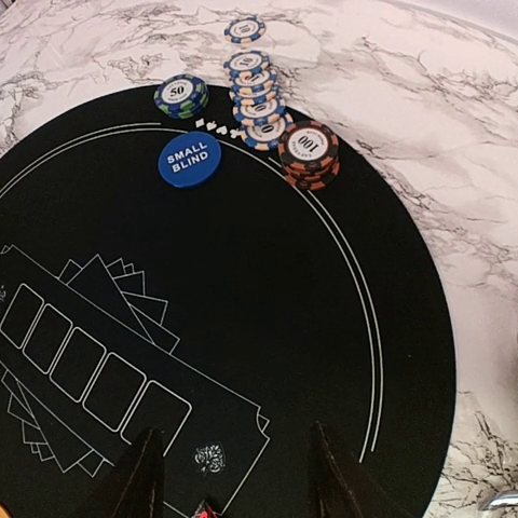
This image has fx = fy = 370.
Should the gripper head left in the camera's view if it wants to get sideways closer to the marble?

no

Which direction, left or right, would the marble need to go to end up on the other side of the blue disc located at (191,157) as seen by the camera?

left

